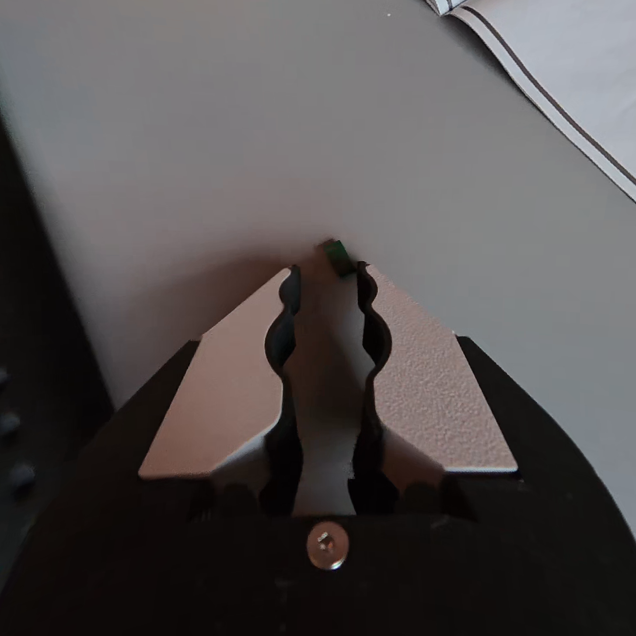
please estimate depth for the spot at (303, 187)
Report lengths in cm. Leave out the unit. 16.9
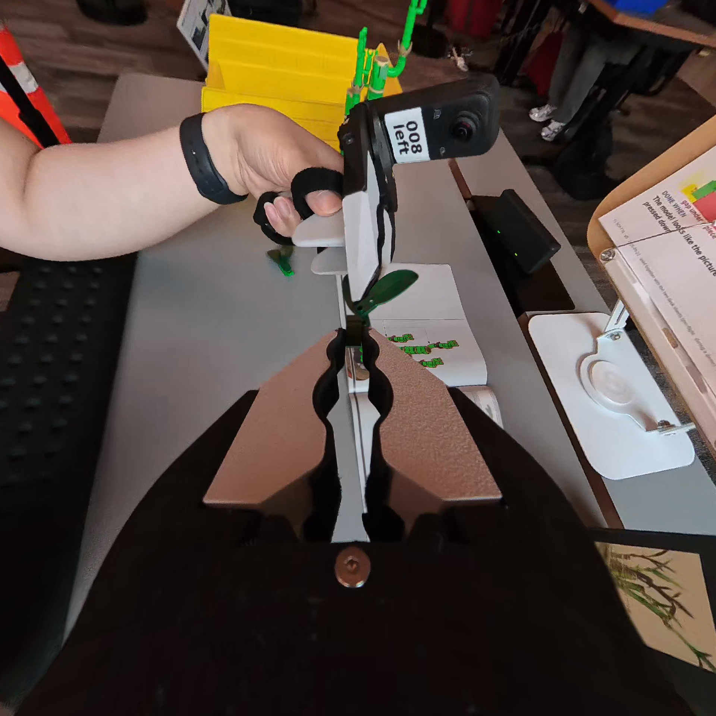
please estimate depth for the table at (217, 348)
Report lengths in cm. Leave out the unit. 33.8
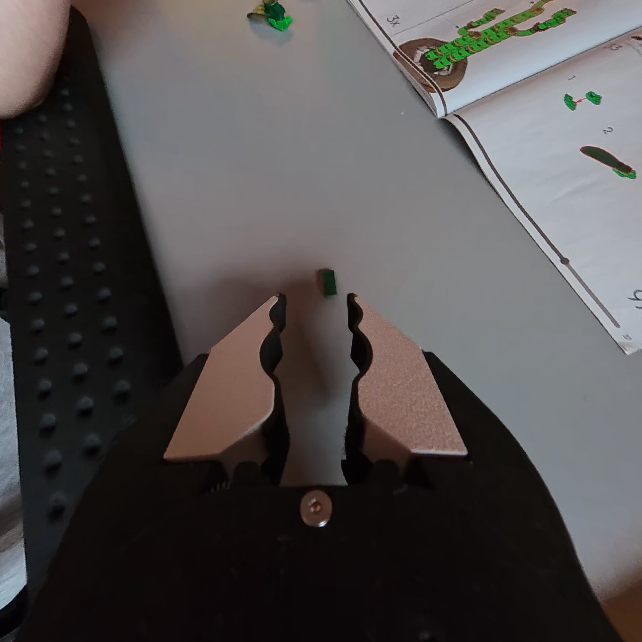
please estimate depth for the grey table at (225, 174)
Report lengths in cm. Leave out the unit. 21.5
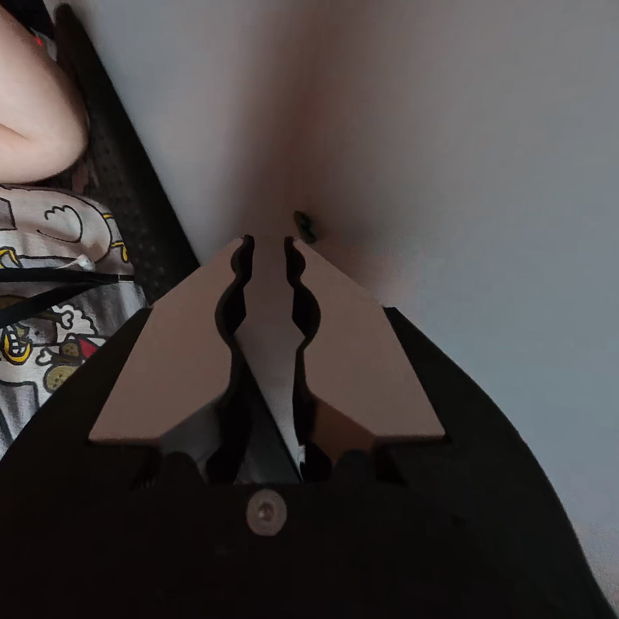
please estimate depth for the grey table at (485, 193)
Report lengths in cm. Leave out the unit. 11.2
